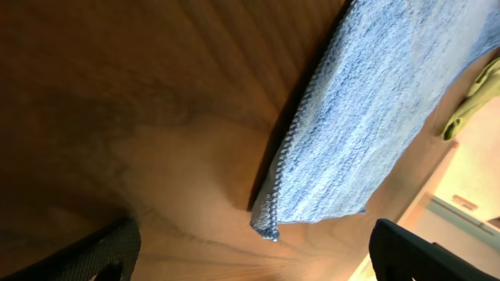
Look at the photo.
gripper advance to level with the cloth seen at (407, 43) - 13 centimeters
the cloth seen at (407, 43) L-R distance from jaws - right: 11 centimeters
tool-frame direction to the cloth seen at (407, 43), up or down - up
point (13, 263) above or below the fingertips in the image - below
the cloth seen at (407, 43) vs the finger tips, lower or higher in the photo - higher
